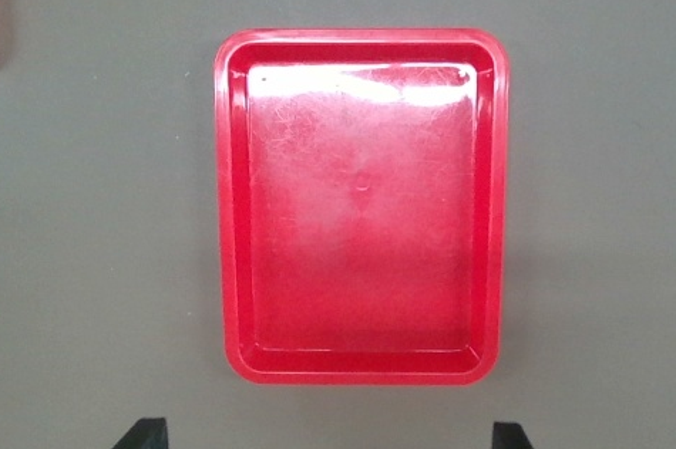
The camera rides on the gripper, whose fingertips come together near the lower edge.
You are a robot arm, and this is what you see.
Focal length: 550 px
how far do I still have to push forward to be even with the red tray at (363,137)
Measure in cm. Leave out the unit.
37.7
